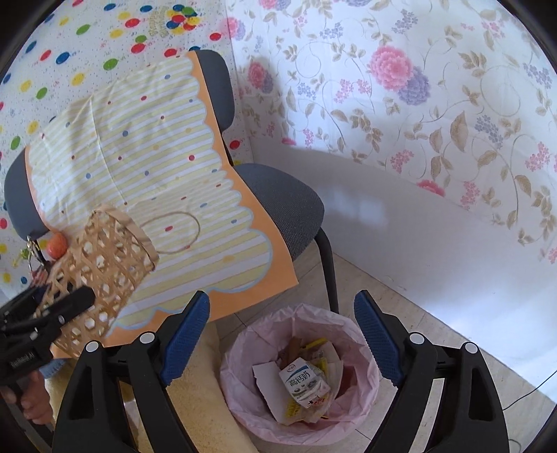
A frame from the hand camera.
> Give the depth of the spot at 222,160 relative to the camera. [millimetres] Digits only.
511
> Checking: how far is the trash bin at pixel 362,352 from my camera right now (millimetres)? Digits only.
319
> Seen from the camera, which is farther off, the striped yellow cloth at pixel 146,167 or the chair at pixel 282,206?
striped yellow cloth
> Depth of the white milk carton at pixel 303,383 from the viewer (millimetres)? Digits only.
363
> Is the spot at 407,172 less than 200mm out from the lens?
no
